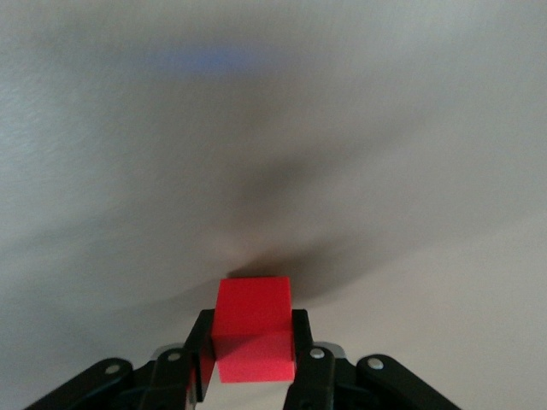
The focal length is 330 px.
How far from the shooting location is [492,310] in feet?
0.669

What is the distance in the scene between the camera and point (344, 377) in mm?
110

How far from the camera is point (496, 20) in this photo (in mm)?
119

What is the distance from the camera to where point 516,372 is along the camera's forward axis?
0.790 ft

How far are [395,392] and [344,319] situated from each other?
0.107m

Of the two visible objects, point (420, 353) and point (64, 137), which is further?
point (420, 353)

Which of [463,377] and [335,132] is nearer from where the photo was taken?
[335,132]

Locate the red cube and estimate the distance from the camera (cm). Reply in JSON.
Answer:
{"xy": [254, 329], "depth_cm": 14.7}

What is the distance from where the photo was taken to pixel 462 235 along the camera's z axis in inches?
6.75

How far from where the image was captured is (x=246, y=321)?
0.492 feet

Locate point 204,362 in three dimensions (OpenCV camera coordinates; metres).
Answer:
(-0.029, 0.063, 0.132)

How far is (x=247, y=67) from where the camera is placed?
12.4 cm

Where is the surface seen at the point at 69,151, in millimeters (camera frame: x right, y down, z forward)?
(-86, -23, 137)

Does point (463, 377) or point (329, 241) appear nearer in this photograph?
point (329, 241)

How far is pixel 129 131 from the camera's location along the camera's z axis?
0.438 feet

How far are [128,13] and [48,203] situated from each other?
3.60 inches

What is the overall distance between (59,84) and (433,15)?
0.140 metres

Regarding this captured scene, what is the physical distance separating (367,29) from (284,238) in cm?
9.8
